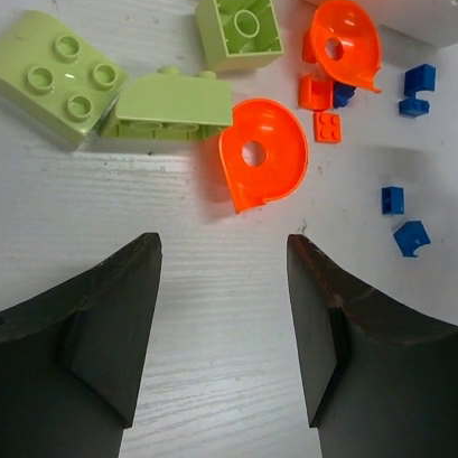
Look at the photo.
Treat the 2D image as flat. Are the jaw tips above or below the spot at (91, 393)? In the 2D image, the jaw tips are above the spot at (91, 393).
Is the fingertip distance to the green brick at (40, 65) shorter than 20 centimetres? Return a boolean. True
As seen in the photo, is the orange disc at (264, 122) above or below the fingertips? The orange disc at (264, 122) appears above the fingertips in the photo.
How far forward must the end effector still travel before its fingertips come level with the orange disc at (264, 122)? Around 7.6 centimetres to go.
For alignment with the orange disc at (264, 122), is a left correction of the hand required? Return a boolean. False
